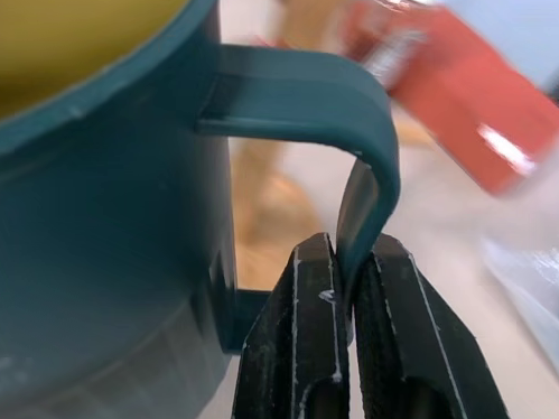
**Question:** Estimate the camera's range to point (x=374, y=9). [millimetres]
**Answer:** about 313mm

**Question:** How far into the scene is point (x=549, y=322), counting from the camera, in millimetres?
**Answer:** about 285mm

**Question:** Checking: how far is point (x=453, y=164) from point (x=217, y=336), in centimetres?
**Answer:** about 33.4cm

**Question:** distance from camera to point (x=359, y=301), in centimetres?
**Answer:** about 7.8cm

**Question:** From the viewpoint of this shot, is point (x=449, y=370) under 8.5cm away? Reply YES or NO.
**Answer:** YES

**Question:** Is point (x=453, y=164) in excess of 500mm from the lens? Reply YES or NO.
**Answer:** NO

